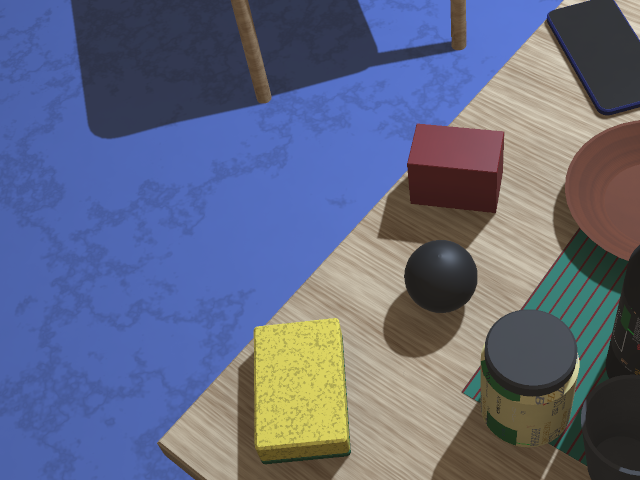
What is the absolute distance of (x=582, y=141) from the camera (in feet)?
2.968

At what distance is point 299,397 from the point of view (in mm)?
758

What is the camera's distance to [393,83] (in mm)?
1803

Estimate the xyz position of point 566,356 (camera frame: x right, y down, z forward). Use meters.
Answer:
(0.169, 0.080, 0.671)

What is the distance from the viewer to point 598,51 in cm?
95.5

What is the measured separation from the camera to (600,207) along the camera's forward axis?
0.851 meters

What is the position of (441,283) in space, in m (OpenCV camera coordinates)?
(0.096, 0.035, 0.775)

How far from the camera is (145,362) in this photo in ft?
5.017

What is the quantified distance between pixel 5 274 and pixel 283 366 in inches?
40.36

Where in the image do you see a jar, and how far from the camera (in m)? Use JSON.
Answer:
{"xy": [528, 377], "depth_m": 0.666}

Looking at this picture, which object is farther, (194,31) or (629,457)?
(194,31)

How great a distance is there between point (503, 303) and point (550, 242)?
2.93 inches

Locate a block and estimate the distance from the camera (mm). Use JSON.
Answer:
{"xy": [456, 167], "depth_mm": 832}

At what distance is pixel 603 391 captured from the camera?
68.4 centimetres

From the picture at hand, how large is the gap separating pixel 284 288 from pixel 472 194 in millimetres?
754

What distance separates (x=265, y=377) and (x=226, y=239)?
2.918ft

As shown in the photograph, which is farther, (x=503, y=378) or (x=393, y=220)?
(x=393, y=220)

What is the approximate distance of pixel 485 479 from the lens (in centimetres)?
73.2

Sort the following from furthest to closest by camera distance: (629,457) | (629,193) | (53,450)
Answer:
(53,450), (629,193), (629,457)
